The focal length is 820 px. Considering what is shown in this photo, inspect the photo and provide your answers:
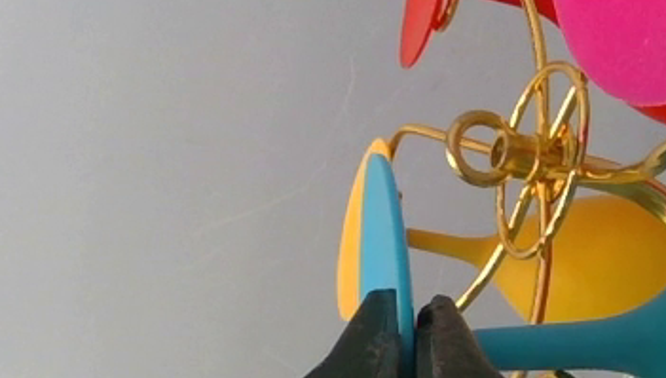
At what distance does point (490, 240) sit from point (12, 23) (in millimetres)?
486

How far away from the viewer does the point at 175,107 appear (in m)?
0.705

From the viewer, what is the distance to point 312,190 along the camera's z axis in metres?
0.731

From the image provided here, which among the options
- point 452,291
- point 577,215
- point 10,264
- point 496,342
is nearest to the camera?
point 496,342

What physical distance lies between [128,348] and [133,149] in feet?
0.560

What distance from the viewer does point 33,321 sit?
0.707 meters

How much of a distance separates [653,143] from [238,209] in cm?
39.7

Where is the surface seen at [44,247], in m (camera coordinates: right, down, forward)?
(-0.234, 0.049, 0.701)

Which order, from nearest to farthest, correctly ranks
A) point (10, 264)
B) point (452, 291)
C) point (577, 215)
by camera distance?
point (577, 215)
point (10, 264)
point (452, 291)

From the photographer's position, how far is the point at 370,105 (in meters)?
0.731

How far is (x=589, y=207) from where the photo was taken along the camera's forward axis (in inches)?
13.23

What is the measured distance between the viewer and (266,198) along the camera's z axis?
726 millimetres

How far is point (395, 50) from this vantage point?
28.66 inches

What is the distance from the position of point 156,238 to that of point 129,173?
59 mm

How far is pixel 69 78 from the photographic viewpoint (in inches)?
27.15

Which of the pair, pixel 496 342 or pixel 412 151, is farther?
pixel 412 151

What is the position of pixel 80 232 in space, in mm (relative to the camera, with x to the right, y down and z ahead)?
(-206, 37, 705)

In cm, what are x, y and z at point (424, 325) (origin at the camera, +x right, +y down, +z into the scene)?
(1.4, 2.0, 12.2)

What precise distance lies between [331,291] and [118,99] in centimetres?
24.4

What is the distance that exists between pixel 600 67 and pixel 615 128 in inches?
25.91

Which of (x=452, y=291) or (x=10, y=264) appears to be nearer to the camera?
(x=10, y=264)

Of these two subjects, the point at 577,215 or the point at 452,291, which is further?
the point at 452,291

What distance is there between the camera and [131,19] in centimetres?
69.2
